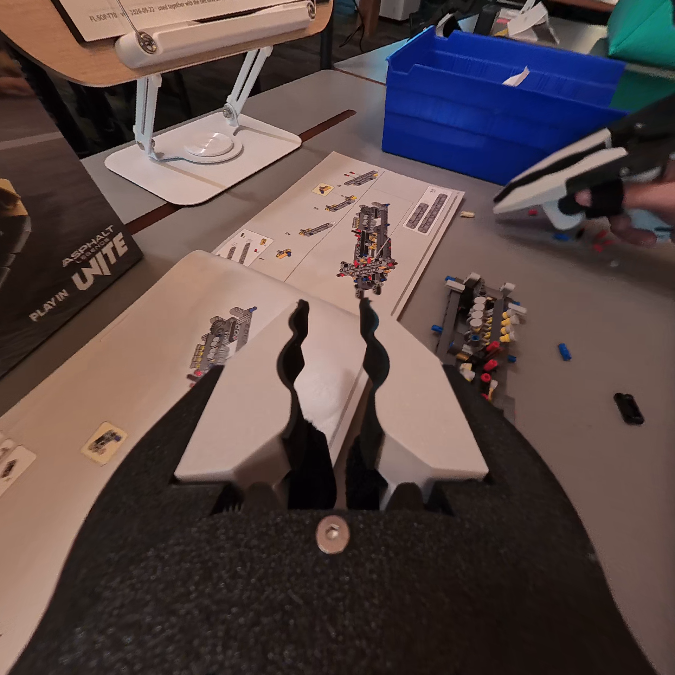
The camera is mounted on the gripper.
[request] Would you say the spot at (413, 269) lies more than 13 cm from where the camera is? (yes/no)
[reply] Yes.
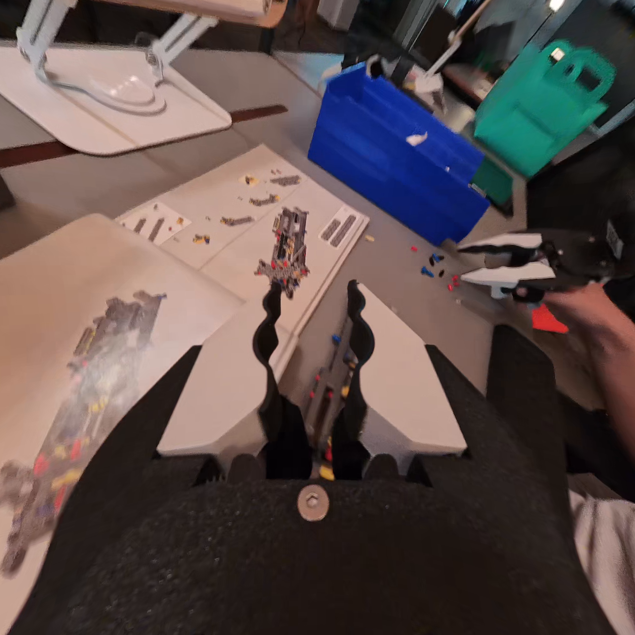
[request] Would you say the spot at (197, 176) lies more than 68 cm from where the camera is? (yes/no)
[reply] No.
